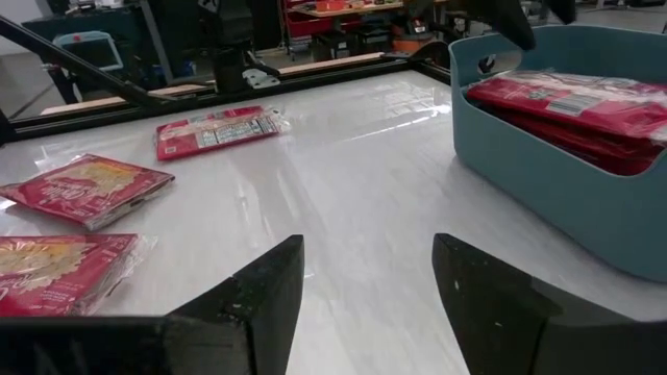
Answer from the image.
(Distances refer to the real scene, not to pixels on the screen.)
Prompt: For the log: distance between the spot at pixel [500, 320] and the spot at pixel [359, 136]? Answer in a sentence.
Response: The spot at pixel [500, 320] and the spot at pixel [359, 136] are 38.4 centimetres apart.

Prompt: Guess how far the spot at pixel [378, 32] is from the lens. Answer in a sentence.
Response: The camera is separated from the spot at pixel [378, 32] by 275.3 centimetres.

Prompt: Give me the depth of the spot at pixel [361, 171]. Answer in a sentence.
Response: The spot at pixel [361, 171] sits 37.1 centimetres from the camera.

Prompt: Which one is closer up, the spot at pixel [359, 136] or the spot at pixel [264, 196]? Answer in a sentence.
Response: In the depth comparison of the spot at pixel [359, 136] and the spot at pixel [264, 196], the closer one is the spot at pixel [264, 196].

